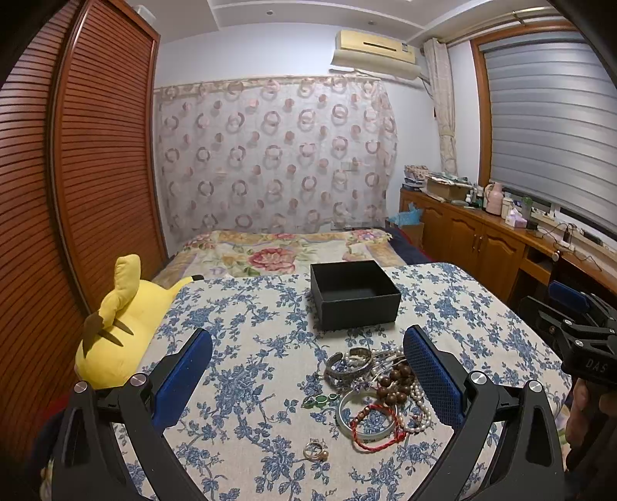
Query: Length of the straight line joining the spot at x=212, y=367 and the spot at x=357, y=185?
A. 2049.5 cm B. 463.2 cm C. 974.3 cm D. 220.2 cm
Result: D. 220.2 cm
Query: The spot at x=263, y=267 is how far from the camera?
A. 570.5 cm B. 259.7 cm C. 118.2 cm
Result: C. 118.2 cm
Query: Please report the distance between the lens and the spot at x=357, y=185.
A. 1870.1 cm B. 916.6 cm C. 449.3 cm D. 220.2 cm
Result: D. 220.2 cm
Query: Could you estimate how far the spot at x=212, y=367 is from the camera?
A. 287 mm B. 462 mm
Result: A. 287 mm
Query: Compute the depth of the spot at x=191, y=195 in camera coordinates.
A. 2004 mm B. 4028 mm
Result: A. 2004 mm
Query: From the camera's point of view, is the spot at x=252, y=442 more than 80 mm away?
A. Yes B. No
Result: A. Yes
